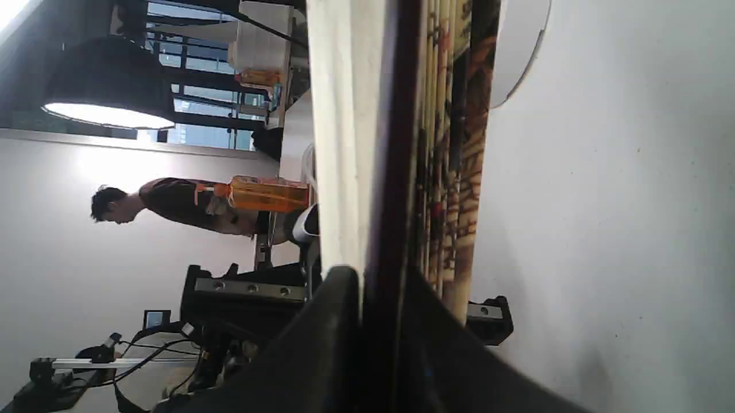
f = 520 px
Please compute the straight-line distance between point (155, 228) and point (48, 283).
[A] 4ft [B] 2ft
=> [B]
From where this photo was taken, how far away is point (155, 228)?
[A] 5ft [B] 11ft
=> [B]
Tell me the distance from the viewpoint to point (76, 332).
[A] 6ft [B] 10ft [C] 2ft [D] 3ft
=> [B]
